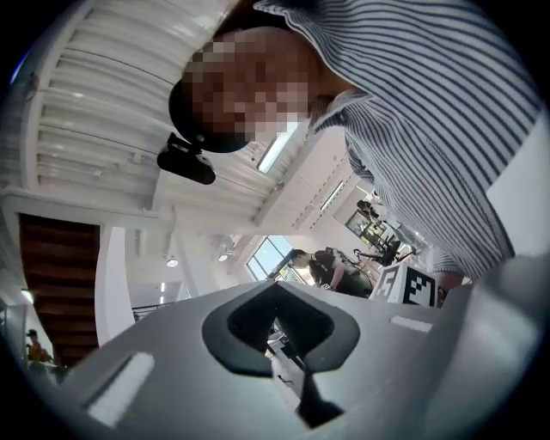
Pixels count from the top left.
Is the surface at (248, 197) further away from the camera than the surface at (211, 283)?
Yes.
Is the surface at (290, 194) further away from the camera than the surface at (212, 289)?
Yes.
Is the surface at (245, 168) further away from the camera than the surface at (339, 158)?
No.
